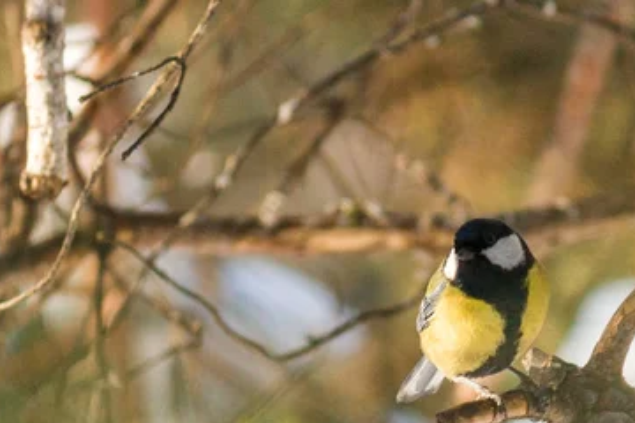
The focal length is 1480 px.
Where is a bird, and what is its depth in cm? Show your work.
Pixel: (478, 311)
Opposite edges: (408, 402), (517, 233)
Span in pixels = √((517 - 408)² + (402 - 233)²) = 201 px
Physical span ≈ 8.8 cm
Depth = focal length · physical span / span in pixels = 1480 · 8.8 / 201 = 64.8 cm
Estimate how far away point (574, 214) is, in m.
0.787
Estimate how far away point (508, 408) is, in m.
0.612
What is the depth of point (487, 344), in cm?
64.1
